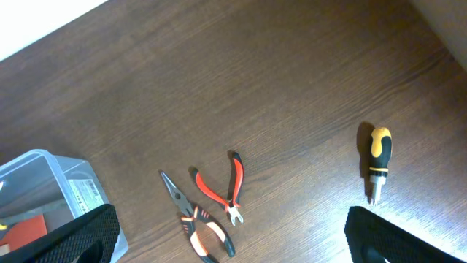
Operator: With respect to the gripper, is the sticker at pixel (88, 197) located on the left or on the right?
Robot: left
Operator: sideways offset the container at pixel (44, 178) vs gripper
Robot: 30.2cm left
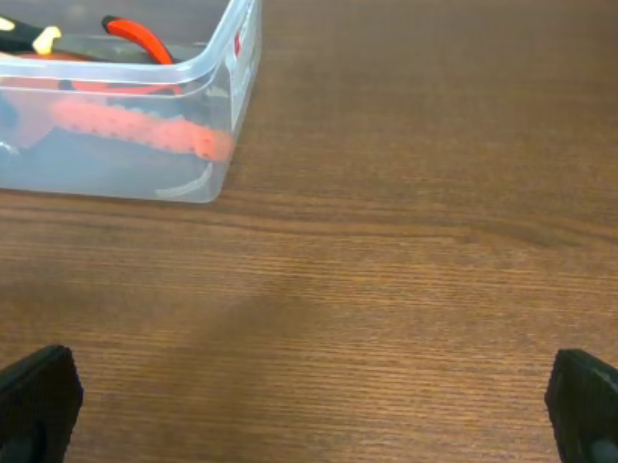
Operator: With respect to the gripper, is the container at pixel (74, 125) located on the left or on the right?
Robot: left
